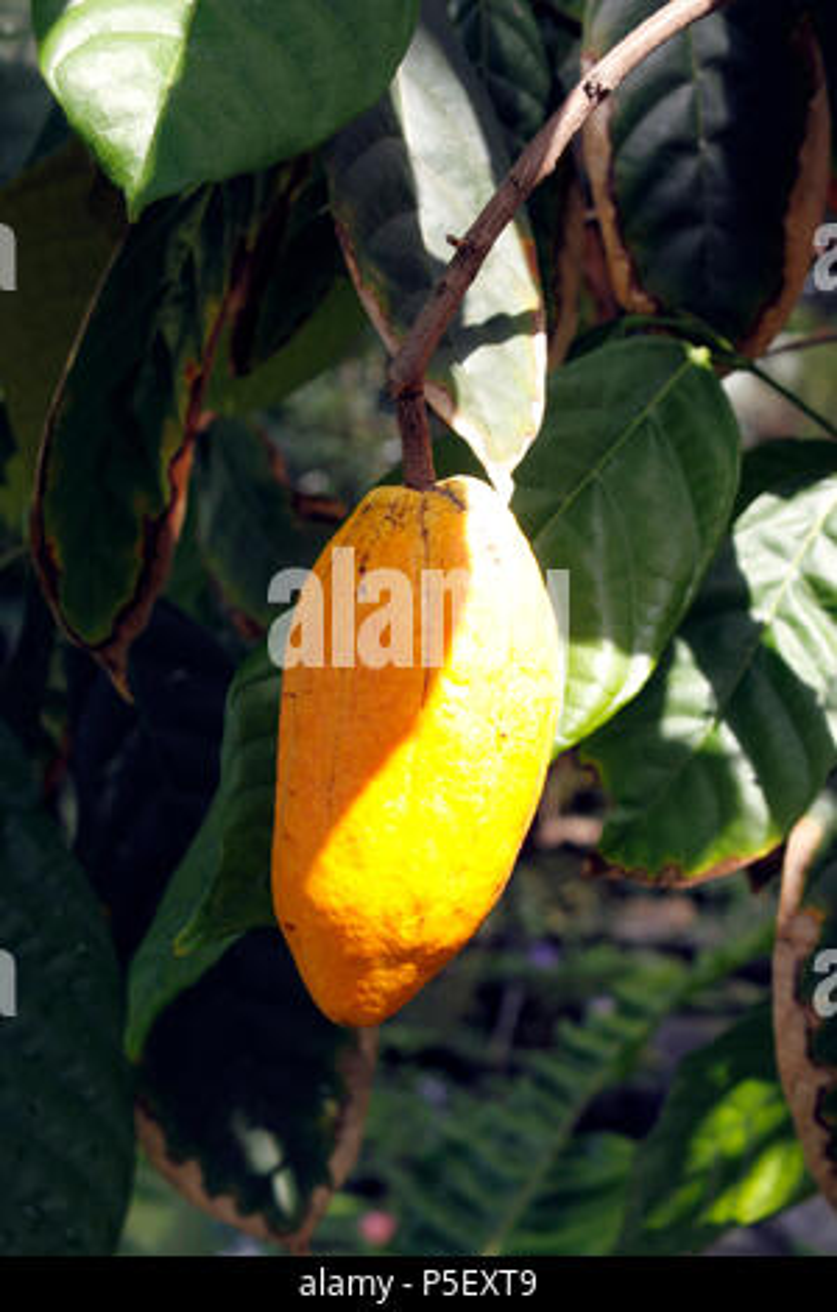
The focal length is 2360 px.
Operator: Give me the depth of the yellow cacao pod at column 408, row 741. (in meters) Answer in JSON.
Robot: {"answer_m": 0.679}
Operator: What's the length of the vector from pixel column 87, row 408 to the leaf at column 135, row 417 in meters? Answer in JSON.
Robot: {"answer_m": 0.030}
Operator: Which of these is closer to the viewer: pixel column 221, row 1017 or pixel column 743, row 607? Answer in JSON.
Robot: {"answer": "pixel column 743, row 607"}
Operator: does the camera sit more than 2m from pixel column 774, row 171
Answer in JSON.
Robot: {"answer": false}
